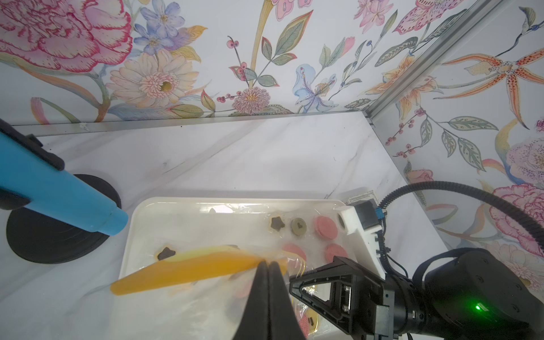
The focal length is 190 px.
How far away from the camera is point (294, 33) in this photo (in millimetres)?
338

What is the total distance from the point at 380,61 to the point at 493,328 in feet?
1.652

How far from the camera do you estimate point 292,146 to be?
46.3 cm

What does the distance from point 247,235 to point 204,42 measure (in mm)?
299

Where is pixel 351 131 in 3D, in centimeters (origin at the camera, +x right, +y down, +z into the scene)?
(24.4, -9.6, 56.7)

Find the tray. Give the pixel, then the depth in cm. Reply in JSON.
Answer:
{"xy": [147, 218], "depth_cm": 28.6}

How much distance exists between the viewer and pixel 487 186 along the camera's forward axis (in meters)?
0.464

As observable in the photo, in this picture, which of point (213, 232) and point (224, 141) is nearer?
point (213, 232)

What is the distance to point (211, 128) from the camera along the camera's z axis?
407 mm

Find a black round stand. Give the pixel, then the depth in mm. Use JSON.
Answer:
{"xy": [43, 235], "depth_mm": 234}

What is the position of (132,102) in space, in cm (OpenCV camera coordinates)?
(-24.5, -10.6, 34.1)

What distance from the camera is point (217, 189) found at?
35.1 centimetres

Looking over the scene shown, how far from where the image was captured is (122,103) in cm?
33.7

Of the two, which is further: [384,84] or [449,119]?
[384,84]

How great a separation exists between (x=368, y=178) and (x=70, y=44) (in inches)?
23.69

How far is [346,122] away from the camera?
1.898 ft

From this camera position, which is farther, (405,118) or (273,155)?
(405,118)

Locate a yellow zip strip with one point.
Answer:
[191,269]

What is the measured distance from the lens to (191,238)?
0.973 ft

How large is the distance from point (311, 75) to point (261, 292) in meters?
0.449
